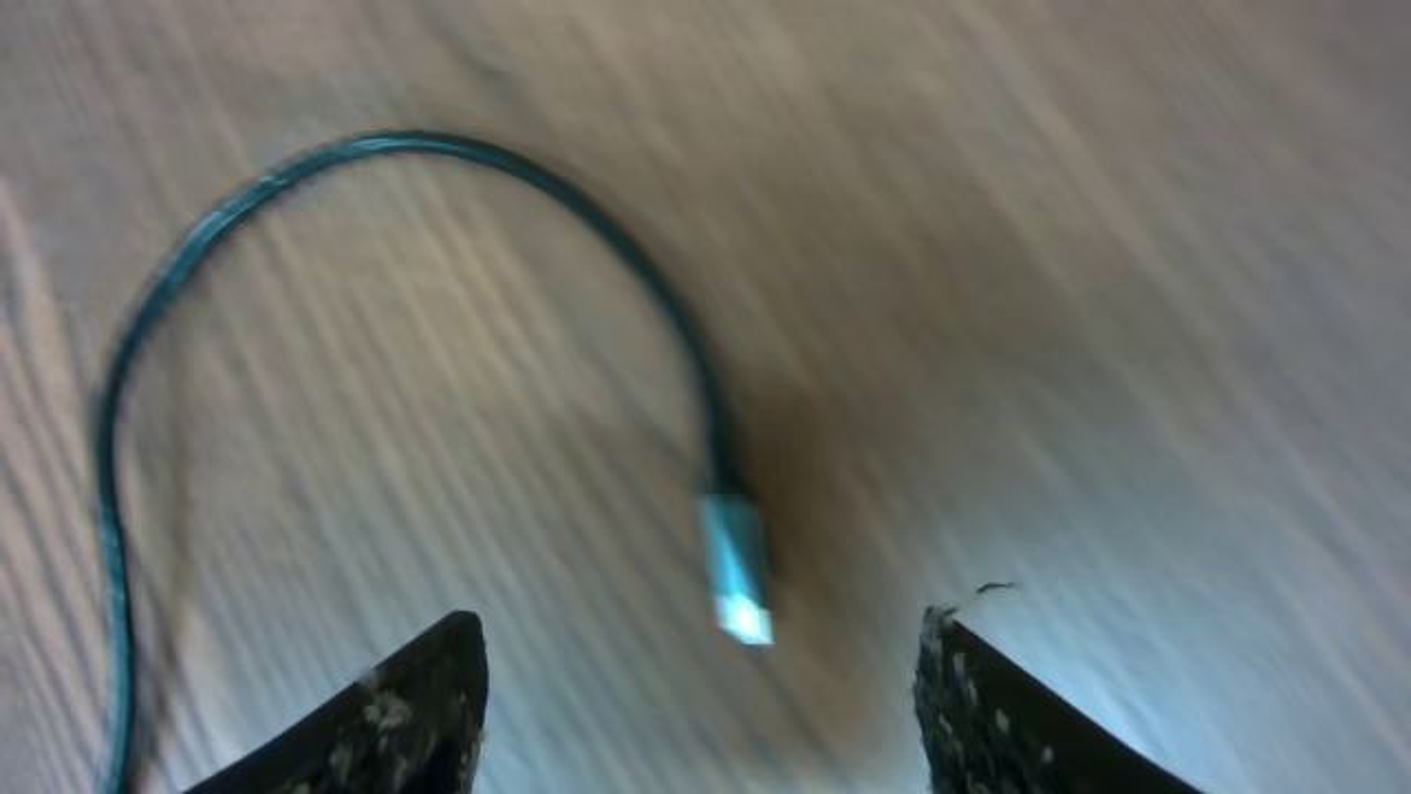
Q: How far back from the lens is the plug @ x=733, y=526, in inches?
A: The plug @ x=733, y=526 sits about 6 in away.
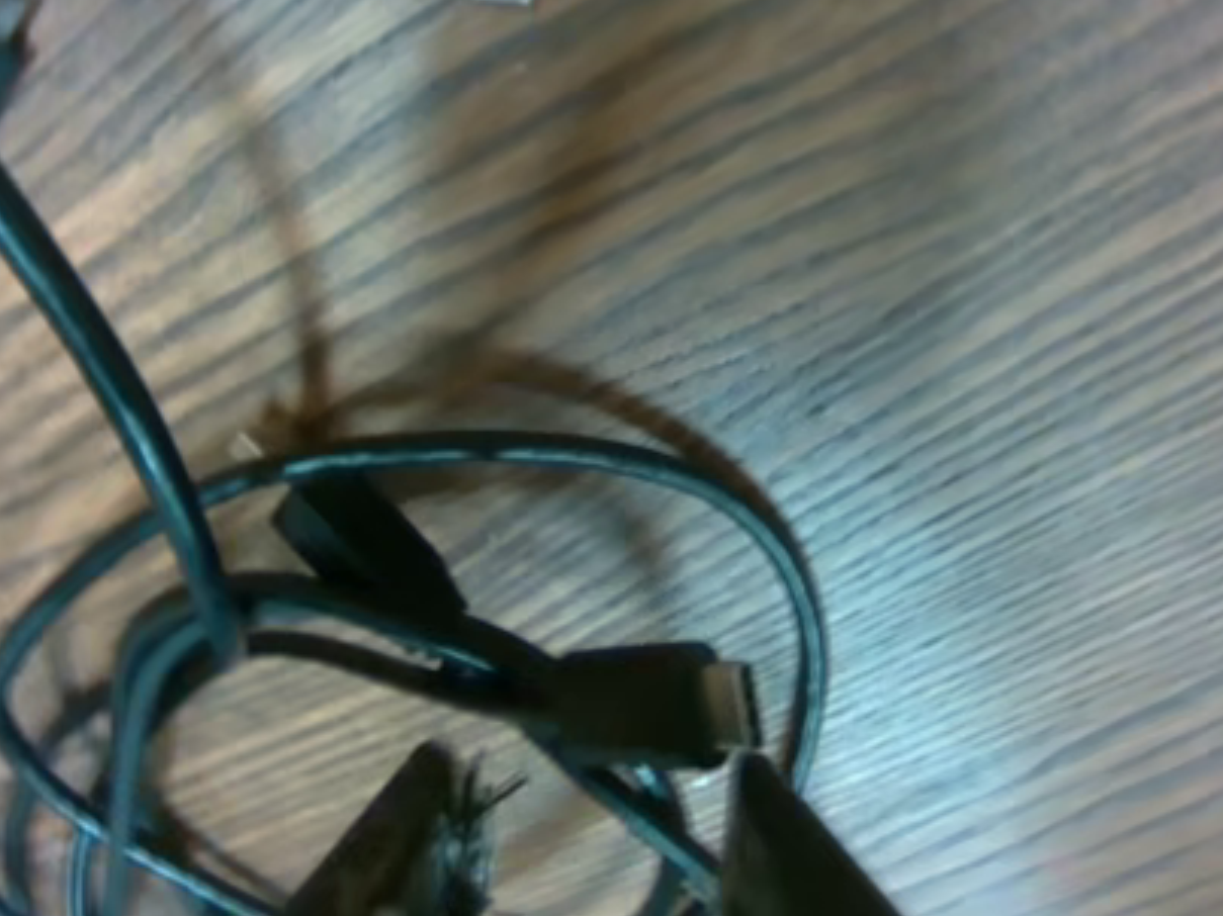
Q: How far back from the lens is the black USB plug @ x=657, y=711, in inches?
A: The black USB plug @ x=657, y=711 sits about 4 in away.
